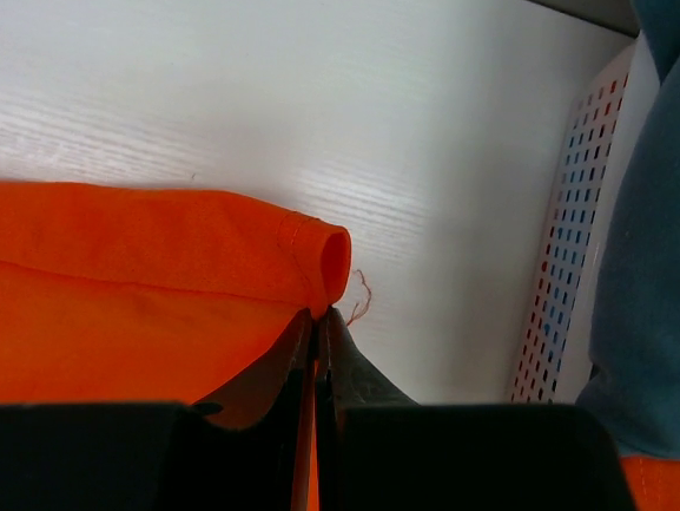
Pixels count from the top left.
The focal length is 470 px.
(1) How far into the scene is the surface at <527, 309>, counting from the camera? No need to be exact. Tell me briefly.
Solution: It's about 30 centimeters away.
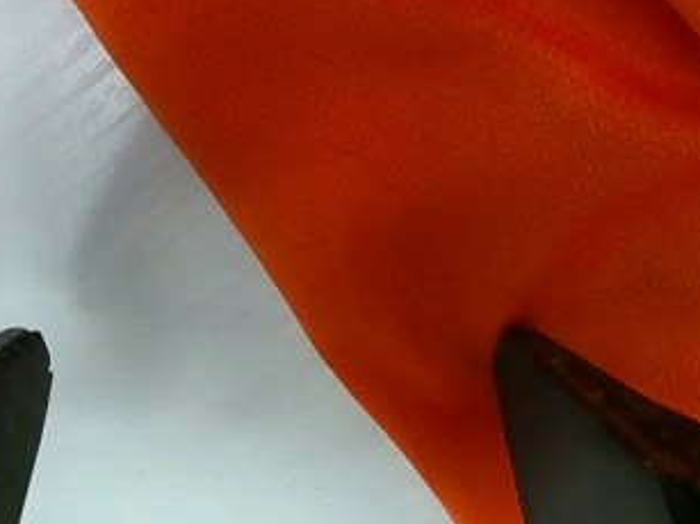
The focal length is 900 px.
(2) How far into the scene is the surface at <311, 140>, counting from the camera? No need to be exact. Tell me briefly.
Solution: It's about 13 centimeters away.
